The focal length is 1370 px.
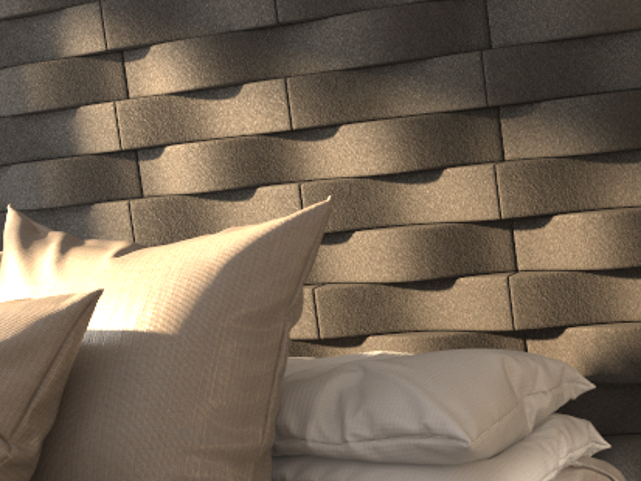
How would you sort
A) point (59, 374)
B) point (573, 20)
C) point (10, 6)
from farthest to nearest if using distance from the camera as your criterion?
point (10, 6), point (573, 20), point (59, 374)

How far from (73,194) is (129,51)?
1.04 ft

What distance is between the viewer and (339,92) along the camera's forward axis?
2532 mm

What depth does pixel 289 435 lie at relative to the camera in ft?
7.02

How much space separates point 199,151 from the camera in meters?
2.68

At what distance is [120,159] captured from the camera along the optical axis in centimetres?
283

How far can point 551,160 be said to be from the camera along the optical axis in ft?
7.68

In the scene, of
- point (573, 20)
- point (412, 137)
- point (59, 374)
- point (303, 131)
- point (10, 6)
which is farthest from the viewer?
point (10, 6)

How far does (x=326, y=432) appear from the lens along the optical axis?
211 centimetres

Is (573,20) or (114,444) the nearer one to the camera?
(114,444)

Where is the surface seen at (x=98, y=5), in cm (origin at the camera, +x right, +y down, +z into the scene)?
(-43, -46, 275)

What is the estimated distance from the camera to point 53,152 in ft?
9.55

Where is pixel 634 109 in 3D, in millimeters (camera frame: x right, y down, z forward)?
(524, -219, 2241)

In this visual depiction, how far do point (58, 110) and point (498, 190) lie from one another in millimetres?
1007

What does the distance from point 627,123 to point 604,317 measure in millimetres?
346

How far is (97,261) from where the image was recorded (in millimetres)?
2137

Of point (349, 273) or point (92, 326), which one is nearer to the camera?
point (92, 326)

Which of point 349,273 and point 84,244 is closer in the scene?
point 84,244

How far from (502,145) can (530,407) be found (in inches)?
18.9

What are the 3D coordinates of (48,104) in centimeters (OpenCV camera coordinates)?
(-55, -28, 285)

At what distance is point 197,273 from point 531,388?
60 cm

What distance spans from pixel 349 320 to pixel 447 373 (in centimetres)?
48

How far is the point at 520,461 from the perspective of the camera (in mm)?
2077
